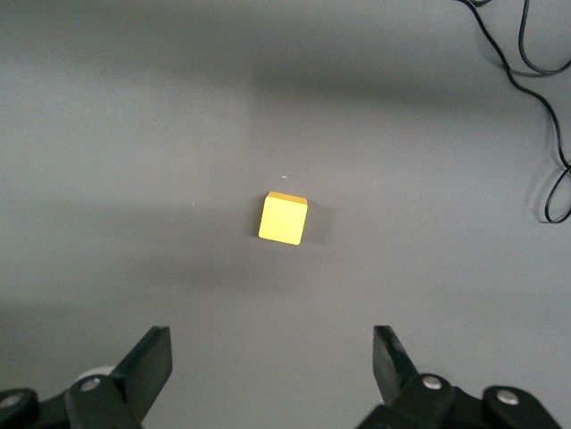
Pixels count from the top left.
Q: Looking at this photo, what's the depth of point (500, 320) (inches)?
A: 18.8in, roughly.
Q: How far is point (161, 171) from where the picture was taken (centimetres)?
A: Point (161, 171) sits about 44.8cm away.
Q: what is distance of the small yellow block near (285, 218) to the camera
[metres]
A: 0.402m, roughly.
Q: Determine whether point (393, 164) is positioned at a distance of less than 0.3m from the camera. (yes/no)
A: no
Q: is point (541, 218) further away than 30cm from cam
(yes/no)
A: yes
